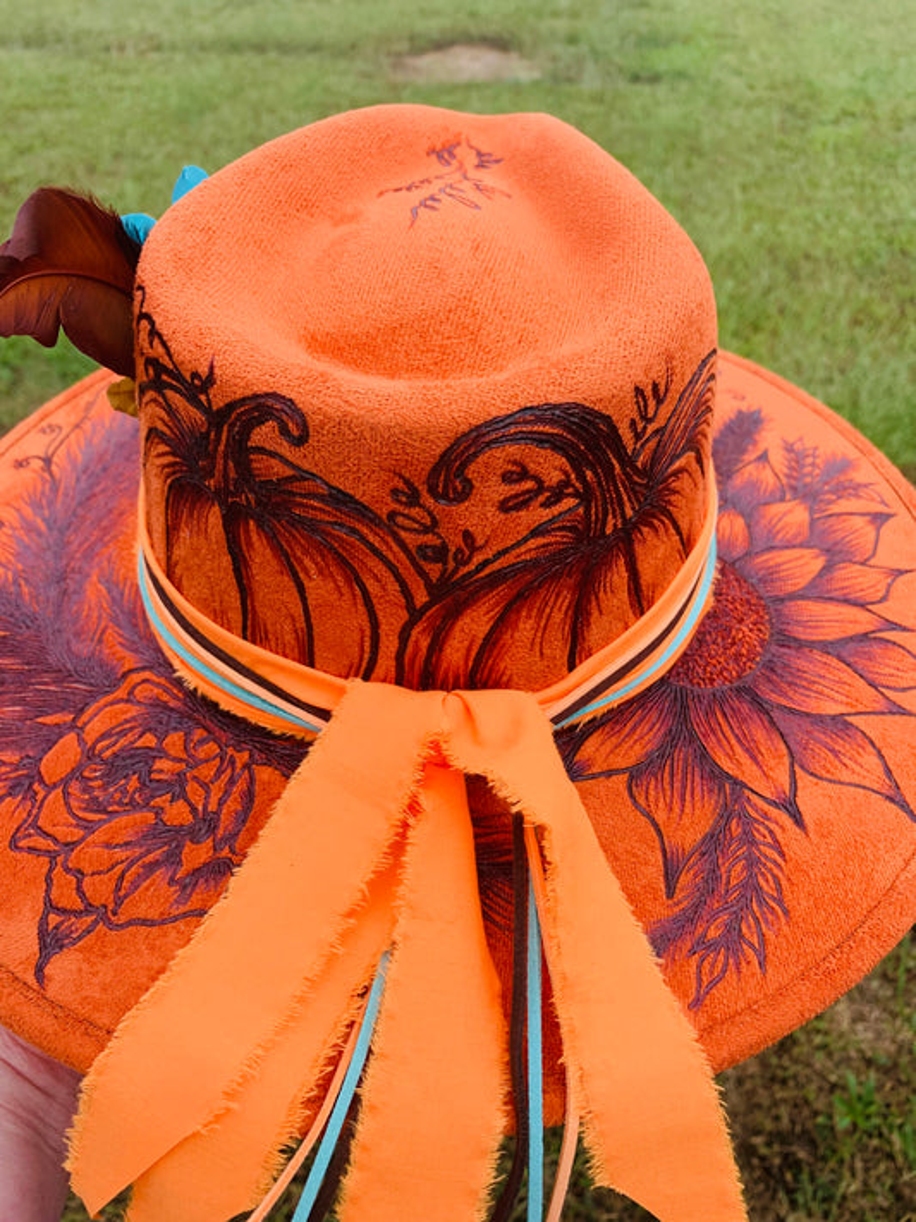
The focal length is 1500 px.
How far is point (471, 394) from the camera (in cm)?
39.6
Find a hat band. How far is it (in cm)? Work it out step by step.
Pixel: (323, 693)
Edges: (174, 662), (690, 636)
Size in the image = sqrt((690 - 174)^2 + (662 - 636)^2) = 517 px
True size ≈ 15.5 cm
Depth = focal length * true size / size in the image = 1500 * 15.5 / 517 = 45.0 cm
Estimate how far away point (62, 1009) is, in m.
0.428
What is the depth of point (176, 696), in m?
0.474
